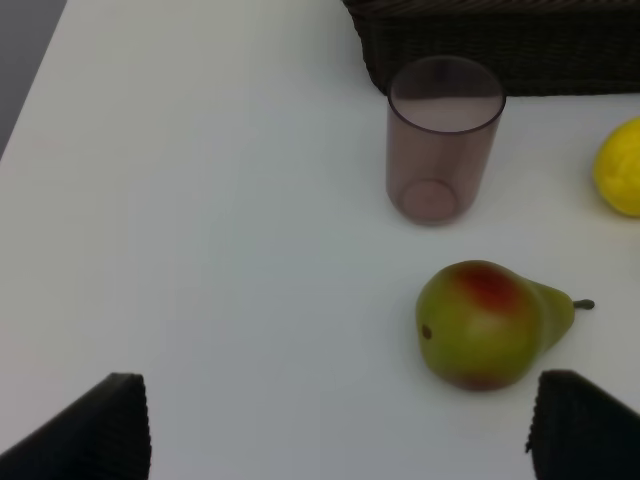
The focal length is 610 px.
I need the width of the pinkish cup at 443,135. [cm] 5.6 centimetres
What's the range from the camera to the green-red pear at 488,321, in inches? 10.8 inches
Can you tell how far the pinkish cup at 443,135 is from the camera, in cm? 29.7 centimetres
